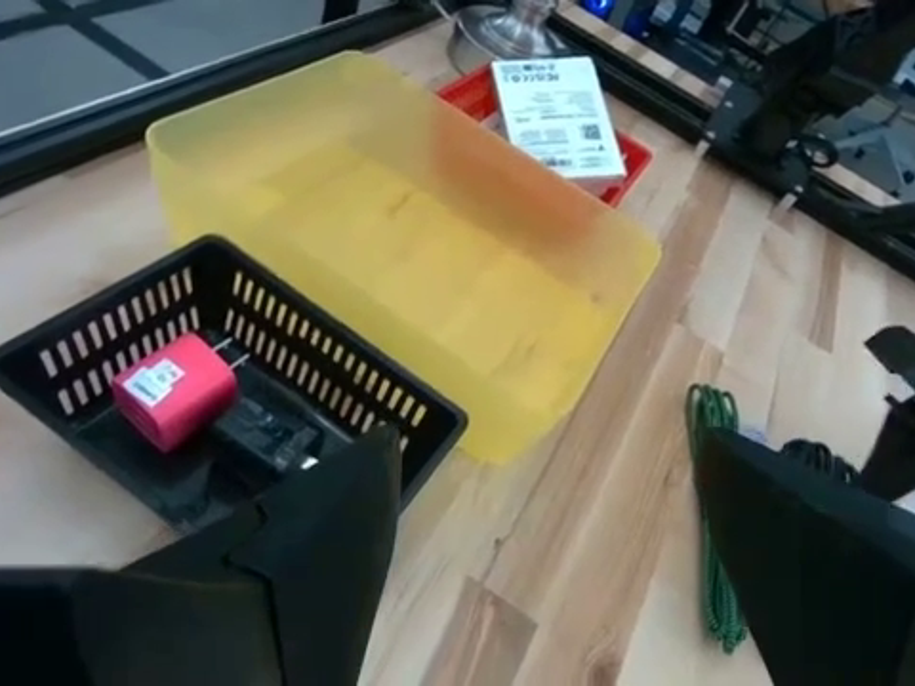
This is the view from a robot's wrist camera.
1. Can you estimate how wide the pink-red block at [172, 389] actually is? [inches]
Around 1.9 in, I'd say.
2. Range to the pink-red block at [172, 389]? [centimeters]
Approximately 26.1 cm.
